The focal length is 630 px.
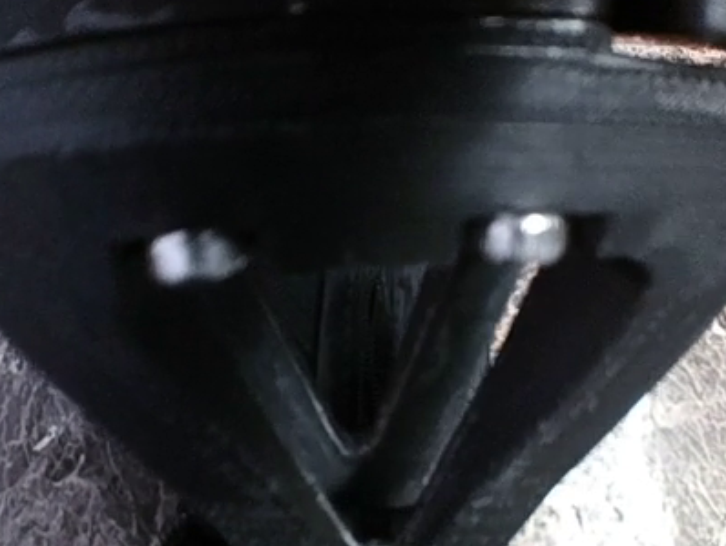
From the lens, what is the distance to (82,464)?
112mm

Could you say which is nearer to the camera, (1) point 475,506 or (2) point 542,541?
(1) point 475,506

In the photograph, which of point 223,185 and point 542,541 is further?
point 542,541

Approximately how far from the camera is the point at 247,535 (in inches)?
2.28

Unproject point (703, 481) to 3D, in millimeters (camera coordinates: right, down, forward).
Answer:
(71, 42, 112)

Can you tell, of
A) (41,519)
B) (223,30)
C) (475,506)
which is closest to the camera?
(223,30)

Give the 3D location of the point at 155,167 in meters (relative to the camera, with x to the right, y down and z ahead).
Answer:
(-0.011, -0.006, 0.032)

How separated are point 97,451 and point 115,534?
0.057ft

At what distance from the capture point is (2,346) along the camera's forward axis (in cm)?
12.6

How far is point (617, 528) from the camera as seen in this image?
4.22 inches

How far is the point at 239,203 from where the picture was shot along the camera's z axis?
34 mm

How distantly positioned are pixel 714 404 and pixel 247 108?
0.129 metres

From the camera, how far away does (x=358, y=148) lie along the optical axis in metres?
0.033

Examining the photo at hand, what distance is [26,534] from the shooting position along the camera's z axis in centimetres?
10.3

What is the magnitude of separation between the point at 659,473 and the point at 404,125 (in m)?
0.111

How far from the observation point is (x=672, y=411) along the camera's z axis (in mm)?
121

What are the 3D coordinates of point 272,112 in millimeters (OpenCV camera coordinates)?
(-5, -8, 31)

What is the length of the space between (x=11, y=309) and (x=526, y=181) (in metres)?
0.034

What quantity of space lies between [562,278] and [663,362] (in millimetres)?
11

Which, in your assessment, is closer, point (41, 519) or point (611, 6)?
point (611, 6)

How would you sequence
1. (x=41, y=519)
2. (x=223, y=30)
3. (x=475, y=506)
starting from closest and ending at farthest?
1. (x=223, y=30)
2. (x=475, y=506)
3. (x=41, y=519)

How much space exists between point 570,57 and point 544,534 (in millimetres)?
100

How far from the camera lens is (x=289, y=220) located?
3.5 cm
